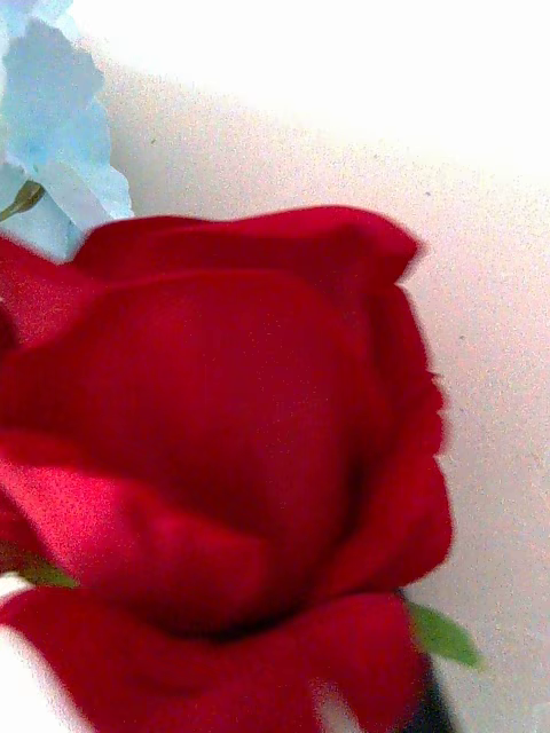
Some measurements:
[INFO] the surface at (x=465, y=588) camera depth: 0.103 m.
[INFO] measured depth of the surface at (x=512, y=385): 0.106 m.
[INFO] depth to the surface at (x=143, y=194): 0.119 m.
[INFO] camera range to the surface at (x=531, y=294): 0.107 m.
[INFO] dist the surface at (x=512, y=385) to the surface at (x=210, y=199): 0.088 m.
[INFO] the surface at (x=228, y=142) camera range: 0.118 m.
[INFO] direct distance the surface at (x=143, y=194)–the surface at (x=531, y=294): 0.101 m.
